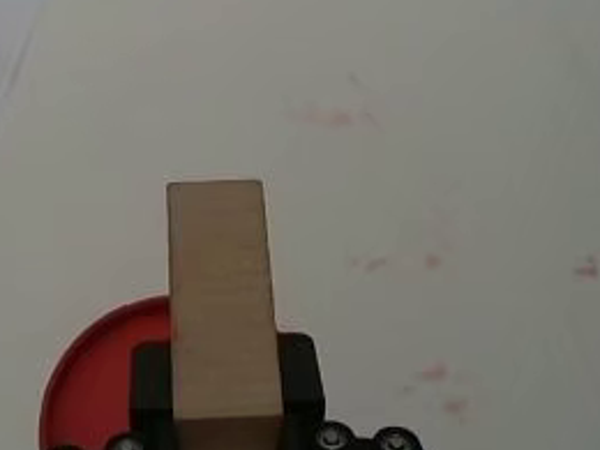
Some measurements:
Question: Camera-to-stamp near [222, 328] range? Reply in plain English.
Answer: It's roughly 16.4 cm from the lens.

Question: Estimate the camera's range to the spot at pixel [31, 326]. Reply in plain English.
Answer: About 23.2 cm from the camera.

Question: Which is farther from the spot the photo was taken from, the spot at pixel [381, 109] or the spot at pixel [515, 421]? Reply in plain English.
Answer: The spot at pixel [381, 109] is deeper.

